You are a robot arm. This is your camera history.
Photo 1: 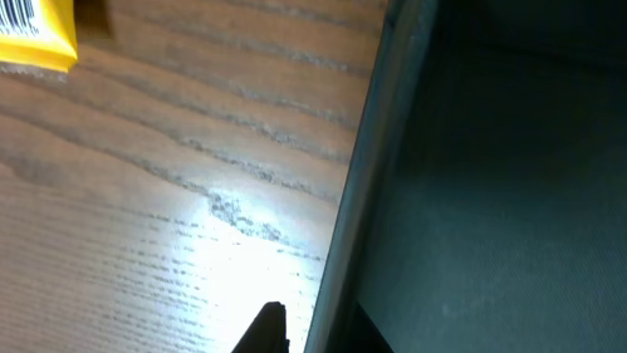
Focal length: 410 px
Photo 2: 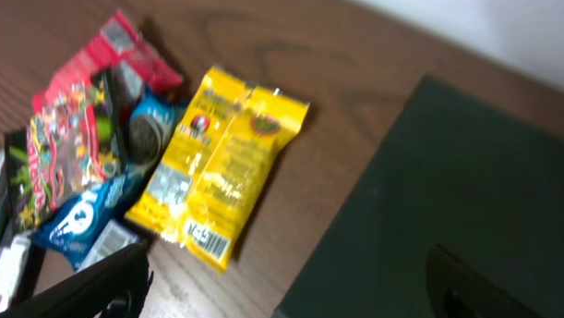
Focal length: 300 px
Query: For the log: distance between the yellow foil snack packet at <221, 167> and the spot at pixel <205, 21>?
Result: 7.4 in.
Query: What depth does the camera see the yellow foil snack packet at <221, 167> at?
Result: 10.6 in.
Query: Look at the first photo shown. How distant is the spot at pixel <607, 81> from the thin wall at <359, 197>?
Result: 3.0 in.
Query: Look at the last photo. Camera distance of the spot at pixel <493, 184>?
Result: 10.0 in.
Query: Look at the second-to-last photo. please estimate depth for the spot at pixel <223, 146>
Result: 5.5 in.
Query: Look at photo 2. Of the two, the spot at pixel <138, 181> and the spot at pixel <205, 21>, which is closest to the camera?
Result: The spot at pixel <138, 181>.
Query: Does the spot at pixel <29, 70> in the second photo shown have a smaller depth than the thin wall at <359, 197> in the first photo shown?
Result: No.
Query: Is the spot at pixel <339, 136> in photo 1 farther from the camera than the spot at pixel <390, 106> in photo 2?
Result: No.
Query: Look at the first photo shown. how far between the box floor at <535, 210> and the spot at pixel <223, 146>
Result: 4.0 in.
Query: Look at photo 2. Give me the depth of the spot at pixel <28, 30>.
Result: 15.1 in.
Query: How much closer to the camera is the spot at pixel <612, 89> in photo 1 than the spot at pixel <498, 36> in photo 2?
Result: 6.6 in.
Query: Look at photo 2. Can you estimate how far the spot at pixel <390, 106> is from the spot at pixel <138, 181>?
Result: 9.9 in.
